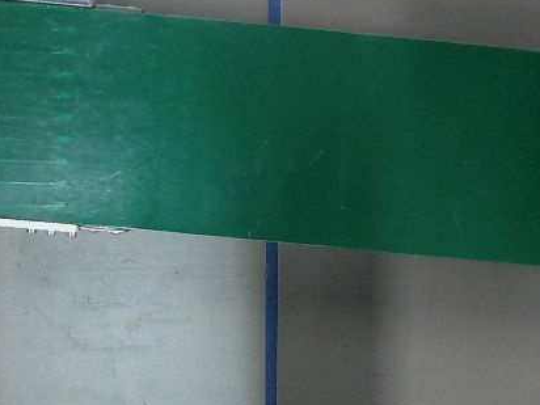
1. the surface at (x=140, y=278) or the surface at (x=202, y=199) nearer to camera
The surface at (x=202, y=199).
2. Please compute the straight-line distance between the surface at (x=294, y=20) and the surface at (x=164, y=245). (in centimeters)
20.9 centimeters.
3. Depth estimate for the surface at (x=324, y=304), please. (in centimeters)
50.6 centimeters.
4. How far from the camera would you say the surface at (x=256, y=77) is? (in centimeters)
42.2 centimeters.
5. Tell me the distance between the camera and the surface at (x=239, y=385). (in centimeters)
50.5 centimeters.
